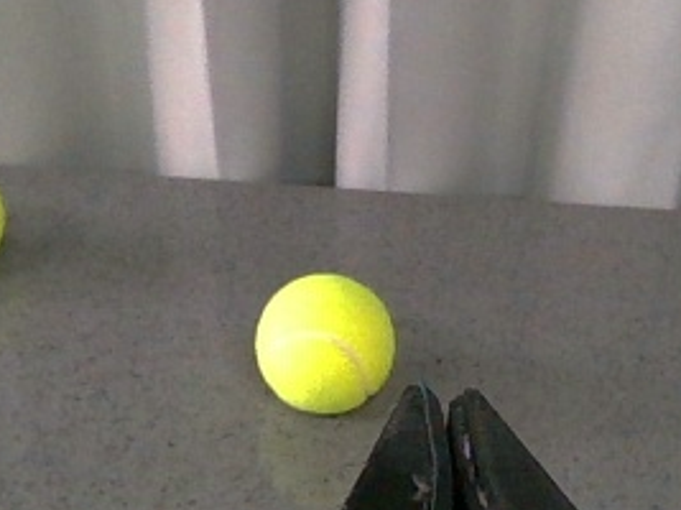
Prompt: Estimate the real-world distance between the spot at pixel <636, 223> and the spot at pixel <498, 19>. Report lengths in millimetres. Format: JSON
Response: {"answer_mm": 164}

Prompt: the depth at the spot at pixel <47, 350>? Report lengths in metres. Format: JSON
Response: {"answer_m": 0.548}

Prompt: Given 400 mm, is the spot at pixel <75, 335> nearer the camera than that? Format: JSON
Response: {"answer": false}

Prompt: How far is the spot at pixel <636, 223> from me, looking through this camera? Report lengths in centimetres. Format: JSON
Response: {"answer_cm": 67.8}

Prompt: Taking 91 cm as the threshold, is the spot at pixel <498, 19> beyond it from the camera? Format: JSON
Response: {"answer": false}

